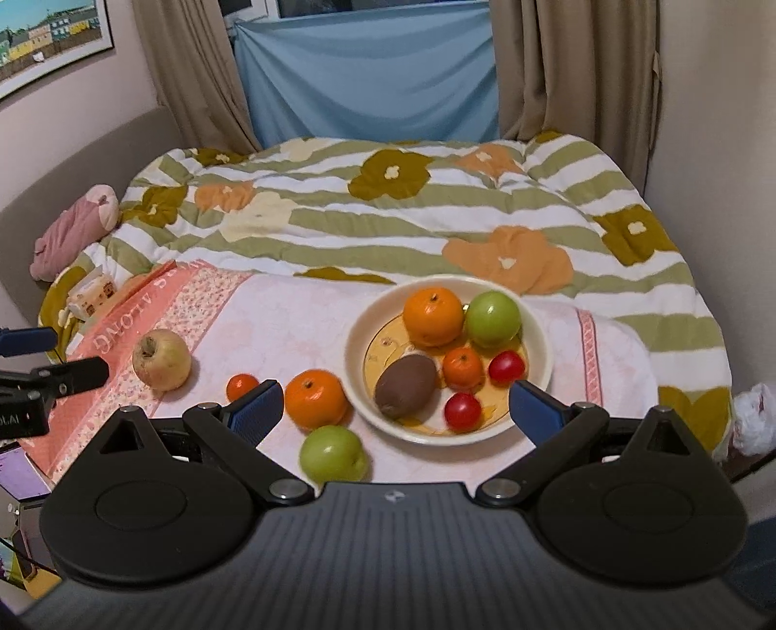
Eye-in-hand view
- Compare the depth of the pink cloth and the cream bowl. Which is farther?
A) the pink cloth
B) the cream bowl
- A
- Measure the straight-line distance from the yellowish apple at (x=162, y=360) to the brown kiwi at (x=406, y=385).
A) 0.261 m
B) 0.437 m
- A
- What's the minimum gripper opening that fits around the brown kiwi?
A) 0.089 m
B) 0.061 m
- B
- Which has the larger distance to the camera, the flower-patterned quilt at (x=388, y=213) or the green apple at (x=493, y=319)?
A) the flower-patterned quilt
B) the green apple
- A
